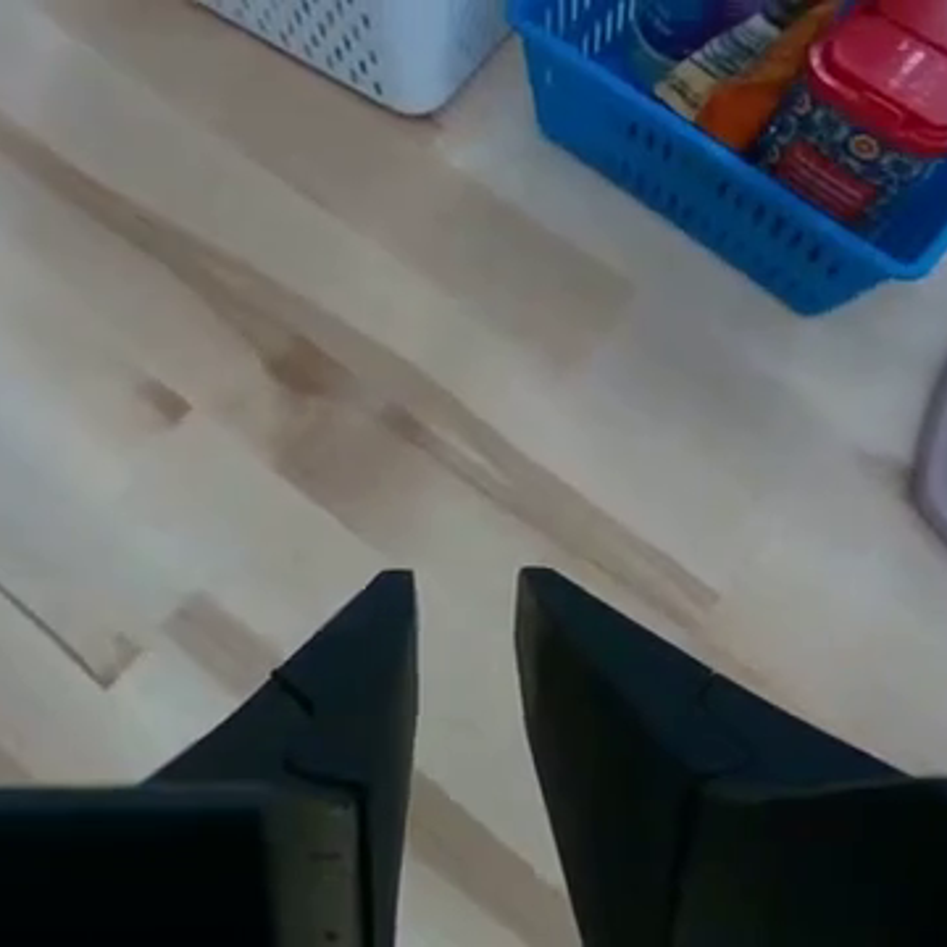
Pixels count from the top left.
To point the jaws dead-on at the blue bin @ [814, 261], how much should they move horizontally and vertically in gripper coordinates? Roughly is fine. It's 117 mm to the right and 23 mm up.
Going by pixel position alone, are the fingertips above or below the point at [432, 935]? The fingertips appear above the point at [432, 935] in the 2D image.
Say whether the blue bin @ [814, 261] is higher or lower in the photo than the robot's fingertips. In the photo, the blue bin @ [814, 261] appears higher than the robot's fingertips.
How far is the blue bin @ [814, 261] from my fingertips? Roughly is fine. Estimated at 213 mm.
